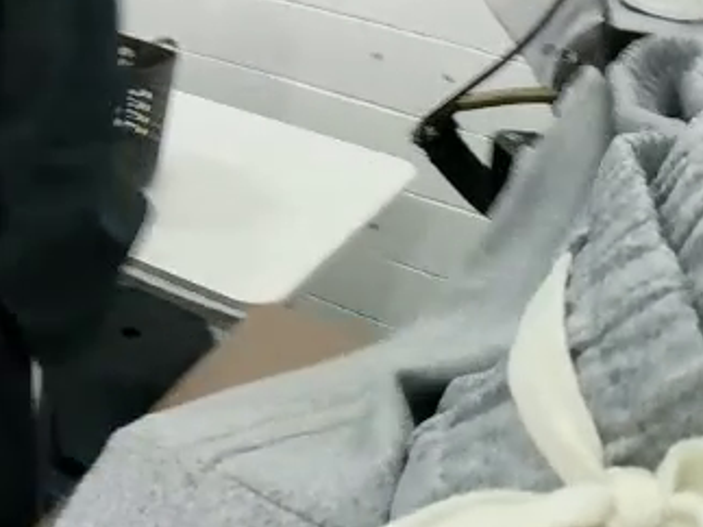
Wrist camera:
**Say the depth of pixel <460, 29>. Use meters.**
Looks like 1.64 m.

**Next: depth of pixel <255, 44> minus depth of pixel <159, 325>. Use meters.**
0.47 m behind.

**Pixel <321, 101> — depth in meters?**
I'd say 1.82 m.

